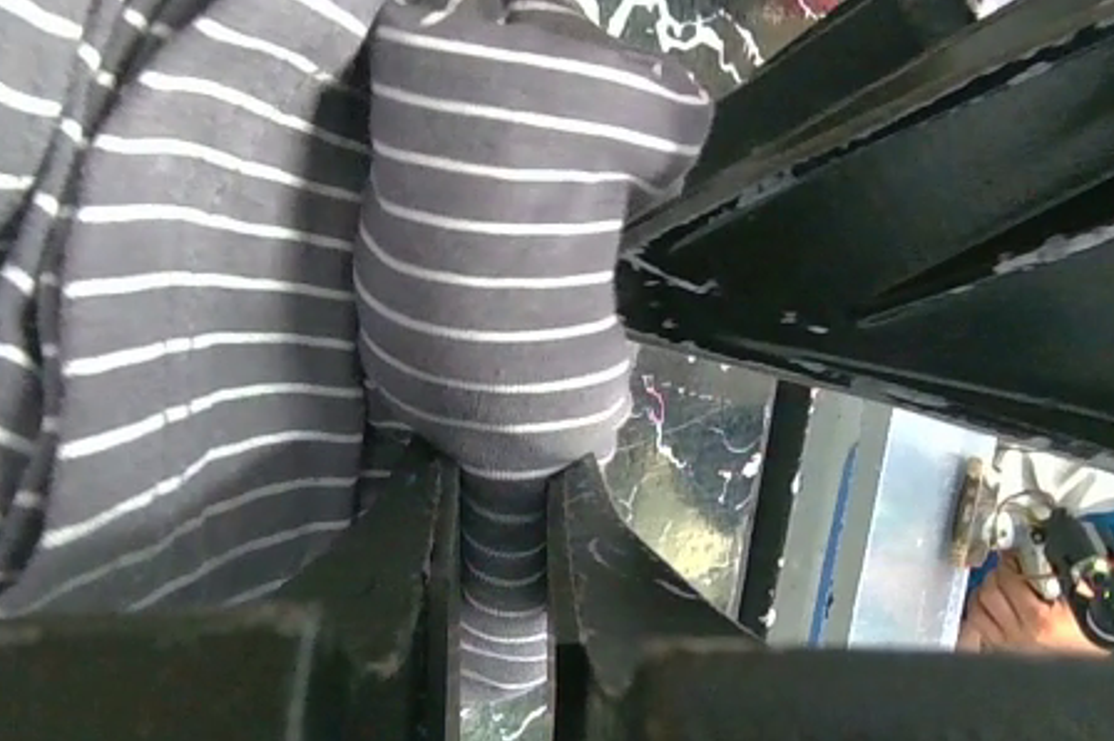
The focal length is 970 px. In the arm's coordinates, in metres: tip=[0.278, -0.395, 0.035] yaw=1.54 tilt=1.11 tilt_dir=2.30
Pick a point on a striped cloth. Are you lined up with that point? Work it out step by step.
Striped cloth: at (167, 11)
Spot straight below the gripper: (484, 451)
Gap right in the picture ≈ -0.053 m
Gap up in the picture ≈ 0.060 m
Picture right, in the arm's axes = (cos(yaw), sin(yaw)) = (cos(1.54), sin(1.54)) = (0.031, 1.000)
Picture up, in the arm's axes = (-sin(yaw), cos(yaw)) = (-1.000, 0.031)
Move = gap right × picture right + gap up × picture up = -0.053 × (0.031, 1.000) + 0.060 × (-1.000, 0.031) = (-0.062, -0.051) m
New position = tip + move = (0.278, -0.395) + (-0.062, -0.051) = (0.216, -0.446) m
Distance to move = √((-0.062)² + (-0.051)²) = 0.080 m
Lined up (within 0.02 m)? 0.080 ≥ 0.02, so no
